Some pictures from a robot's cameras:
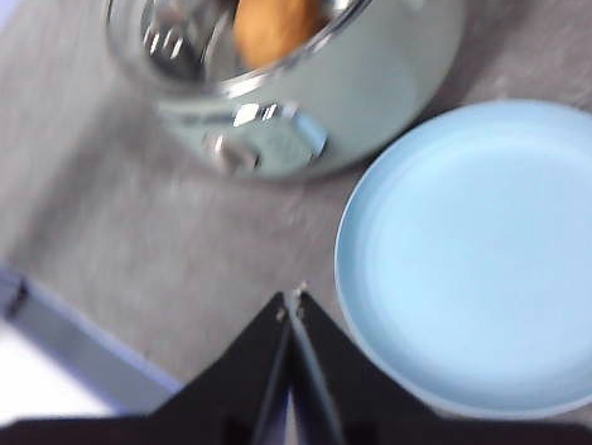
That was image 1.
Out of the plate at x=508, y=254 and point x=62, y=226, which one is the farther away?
point x=62, y=226
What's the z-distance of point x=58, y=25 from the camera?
0.744 m
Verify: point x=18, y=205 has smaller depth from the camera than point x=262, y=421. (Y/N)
N
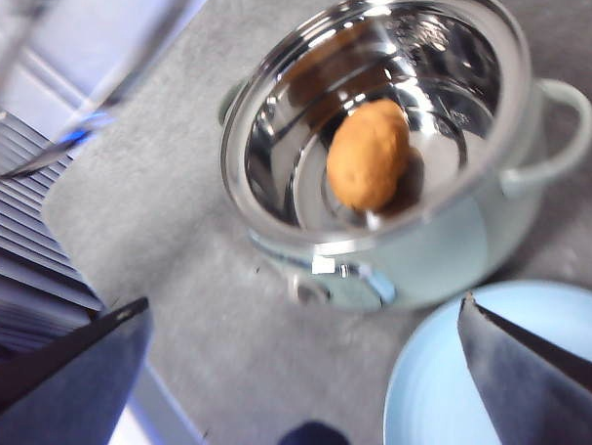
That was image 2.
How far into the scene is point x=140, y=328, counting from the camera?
0.110 m
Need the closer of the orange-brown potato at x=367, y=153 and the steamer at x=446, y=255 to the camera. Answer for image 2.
the steamer
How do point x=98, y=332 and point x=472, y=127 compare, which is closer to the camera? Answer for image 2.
point x=98, y=332
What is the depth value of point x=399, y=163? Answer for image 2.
0.355 m
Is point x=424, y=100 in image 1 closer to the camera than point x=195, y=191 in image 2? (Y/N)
Y
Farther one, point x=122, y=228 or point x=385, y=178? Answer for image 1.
point x=122, y=228
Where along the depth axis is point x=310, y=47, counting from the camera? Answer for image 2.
0.397 m
